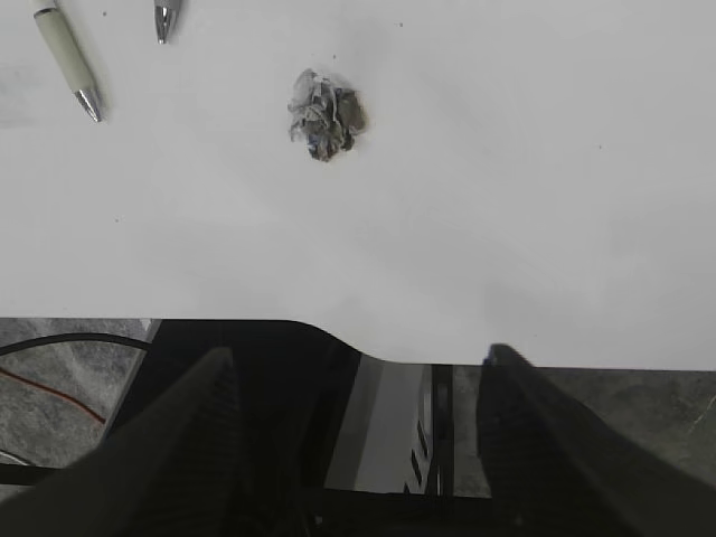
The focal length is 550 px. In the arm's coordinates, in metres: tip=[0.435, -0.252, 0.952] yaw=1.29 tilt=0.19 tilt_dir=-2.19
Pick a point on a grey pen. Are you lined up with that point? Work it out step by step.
Grey pen: pixel (50, 21)
Spot straight below the gripper: (407, 183)
Error right in the image ≈ -0.174 m
Error up in the image ≈ 0.074 m
Image right, in the arm's axes = (cos(yaw), sin(yaw)) = (cos(1.29), sin(1.29)) = (0.277, 0.961)
Image up, in the arm's axes = (-sin(yaw), cos(yaw)) = (-0.961, 0.277)
Move = error right × image right + error up × image up = -0.174 × (0.277, 0.961) + 0.074 × (-0.961, 0.277) = (-0.119, -0.147) m
Goal = tip + move = (0.435, -0.252) + (-0.119, -0.147) = (0.316, -0.399) m
Length of the move = √((-0.119)² + (-0.147)²) = 0.189 m
Lined up (within 0.02 m)? 0.189 ≥ 0.02, so no
